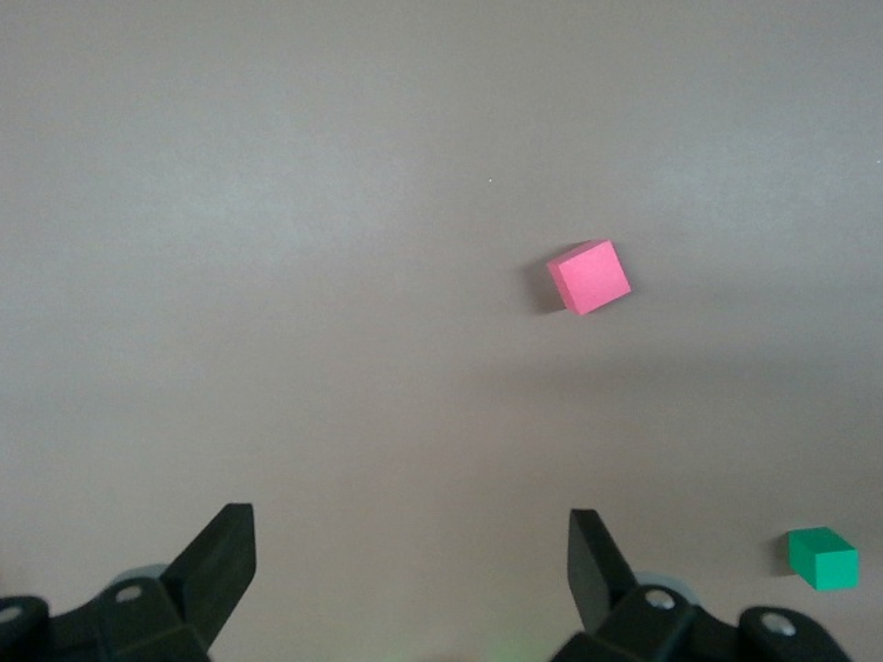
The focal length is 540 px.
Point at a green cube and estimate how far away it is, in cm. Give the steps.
Position in the image: (822, 557)
Edge pixels: (823, 528), (823, 589)
Size in pixels = 589 - 528 = 61 px
Physical size ≈ 7.1 cm
Depth = focal length * physical size / size in pixels = 540 * 7.1 / 61 = 62.9 cm
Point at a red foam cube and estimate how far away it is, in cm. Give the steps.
Position in the image: (589, 276)
Edge pixels: (558, 290), (620, 262)
Size in pixels = sqrt((620 - 558)^2 + (290 - 262)^2) = 68 px
Physical size ≈ 6.9 cm
Depth = focal length * physical size / size in pixels = 540 * 6.9 / 68 = 54.8 cm
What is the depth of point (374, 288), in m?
0.615
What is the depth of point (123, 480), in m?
0.659
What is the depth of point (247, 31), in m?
0.564
